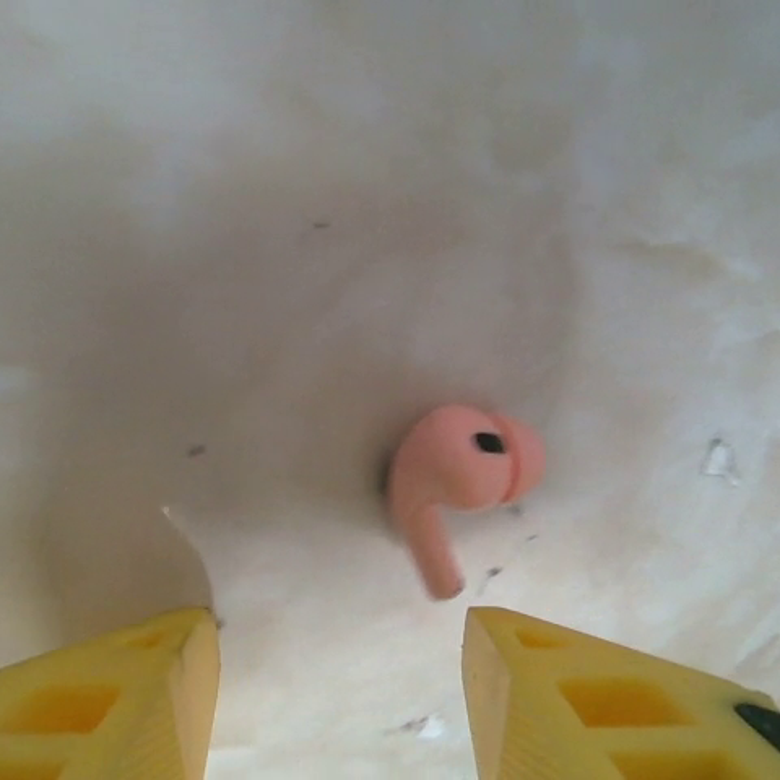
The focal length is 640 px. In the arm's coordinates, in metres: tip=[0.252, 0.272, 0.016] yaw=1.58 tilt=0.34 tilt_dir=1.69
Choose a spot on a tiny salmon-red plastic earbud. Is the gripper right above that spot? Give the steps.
Tiny salmon-red plastic earbud: at (465, 459)
Spot straight below the gripper: (321, 594)
Offset right in the picture ~ 0.016 m
Offset up in the picture ~ 0.028 m
Picture right, in the arm's axes = (cos(yaw), sin(yaw)) = (cos(1.58), sin(1.58)) = (-0.009, 1.000)
Picture up, in the arm's axes = (-sin(yaw), cos(yaw)) = (-1.000, -0.009)
Move = offset right * picture right + offset up * picture up = 0.016 * (-0.009, 1.000) + 0.028 * (-1.000, -0.009) = (-0.028, 0.016) m
New position = tip + move = (0.252, 0.272) + (-0.028, 0.016) = (0.224, 0.288) m
Distance to move = sqrt((-0.028)**2 + 0.016**2) = 0.032 m
Lined up (within 0.02 m)? 0.032 >= 0.02, so no
